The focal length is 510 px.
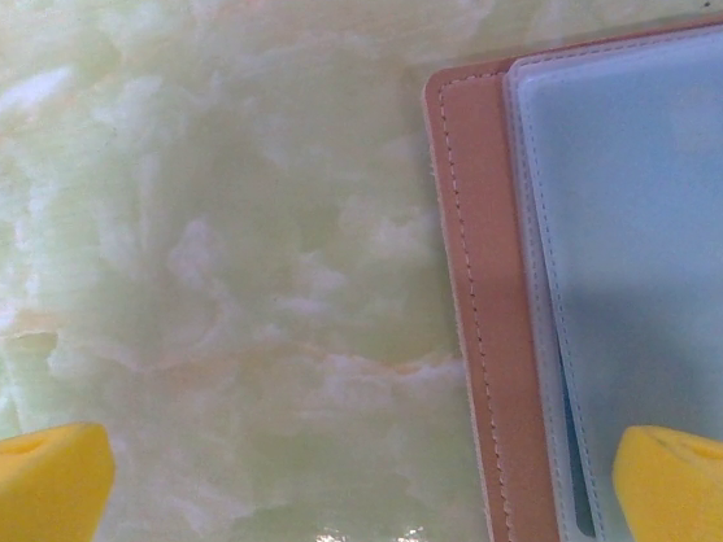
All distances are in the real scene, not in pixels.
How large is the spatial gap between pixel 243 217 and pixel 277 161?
0.049ft

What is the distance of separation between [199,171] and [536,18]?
0.08 m

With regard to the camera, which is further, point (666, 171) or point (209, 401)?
point (209, 401)

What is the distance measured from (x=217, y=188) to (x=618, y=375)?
0.09 metres

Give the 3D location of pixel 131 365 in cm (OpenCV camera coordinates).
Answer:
(-5.5, 2.2, 12.1)

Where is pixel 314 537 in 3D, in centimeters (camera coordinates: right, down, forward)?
(-1.0, 5.9, 11.3)

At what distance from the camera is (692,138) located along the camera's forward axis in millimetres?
94

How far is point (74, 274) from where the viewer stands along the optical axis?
0.408 feet

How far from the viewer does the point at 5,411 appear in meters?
0.13

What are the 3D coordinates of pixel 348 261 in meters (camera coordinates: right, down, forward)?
(-0.003, -0.002, 0.112)

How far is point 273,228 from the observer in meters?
0.12

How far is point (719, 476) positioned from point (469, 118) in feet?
0.24

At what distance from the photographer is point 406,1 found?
11.1 cm

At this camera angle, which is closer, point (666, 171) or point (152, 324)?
point (666, 171)

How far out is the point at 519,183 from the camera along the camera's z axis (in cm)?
10.0

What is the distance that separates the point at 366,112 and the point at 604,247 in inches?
2.22

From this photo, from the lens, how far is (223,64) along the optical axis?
4.65 inches

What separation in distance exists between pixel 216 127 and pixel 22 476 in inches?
3.13

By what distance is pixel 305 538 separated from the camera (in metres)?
0.11

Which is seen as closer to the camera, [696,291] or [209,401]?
[696,291]

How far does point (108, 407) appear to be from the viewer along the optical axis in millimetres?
122
